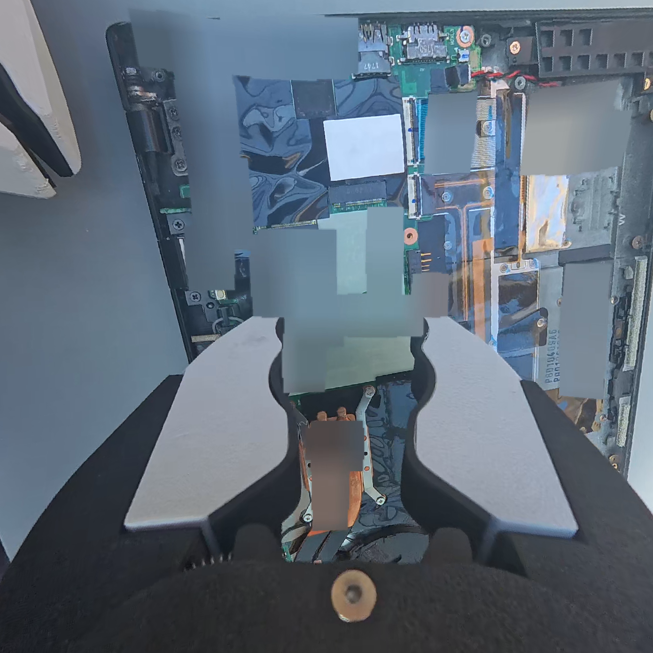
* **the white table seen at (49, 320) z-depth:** 0.15m
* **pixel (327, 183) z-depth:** 0.14m
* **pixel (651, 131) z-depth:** 0.15m
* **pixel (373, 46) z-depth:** 0.13m
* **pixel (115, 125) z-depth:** 0.14m
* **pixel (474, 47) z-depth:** 0.14m
